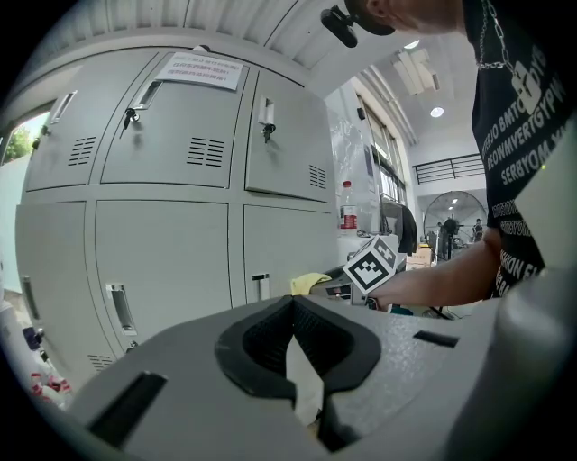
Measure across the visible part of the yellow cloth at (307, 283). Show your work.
Real span ≈ 9.3 cm
Edges: (291, 291), (325, 275)
Span in the image = √((325 - 291)² + (291 - 275)²) = 38 px
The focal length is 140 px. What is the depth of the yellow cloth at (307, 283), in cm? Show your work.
Distance from the camera = focal length × real span / span in the image = 140 × 9.3 / 38 = 34.3 cm
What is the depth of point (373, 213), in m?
1.560
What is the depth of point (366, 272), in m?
0.209
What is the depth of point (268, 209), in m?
0.298
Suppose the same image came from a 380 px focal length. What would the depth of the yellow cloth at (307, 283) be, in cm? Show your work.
Distance from the camera = focal length × real span / span in the image = 380 × 9.3 / 38 = 93.0 cm
